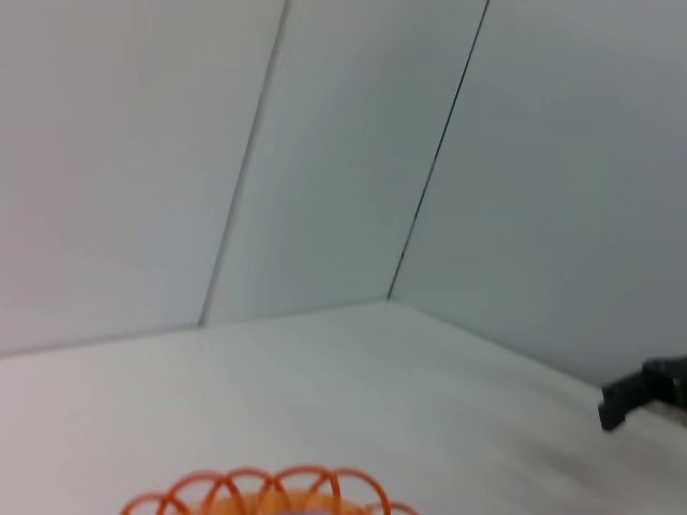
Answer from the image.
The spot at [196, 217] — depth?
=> 0.558 m
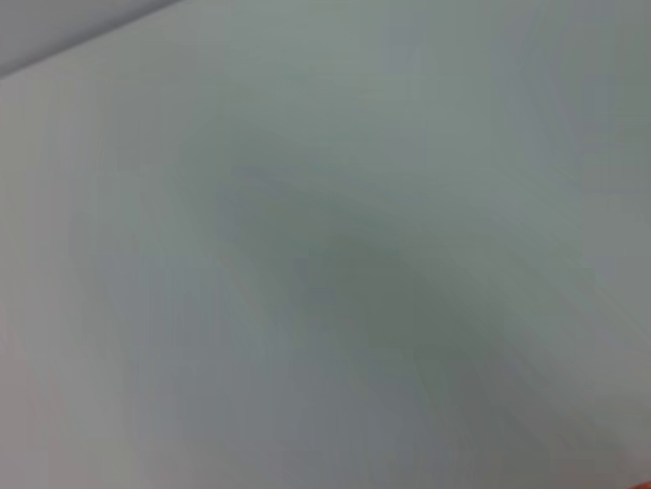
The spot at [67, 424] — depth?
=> 0.249 m
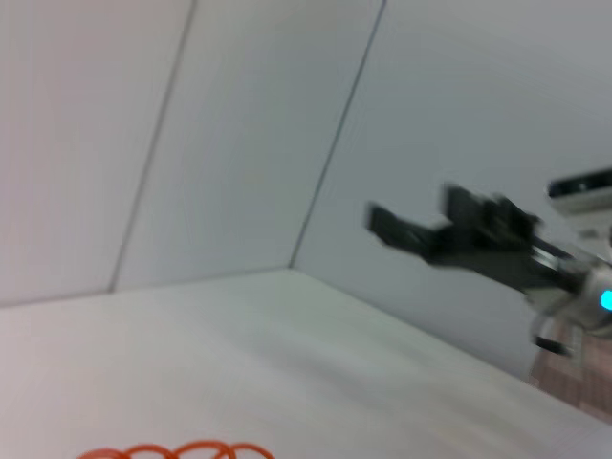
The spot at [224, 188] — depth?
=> 0.680 m
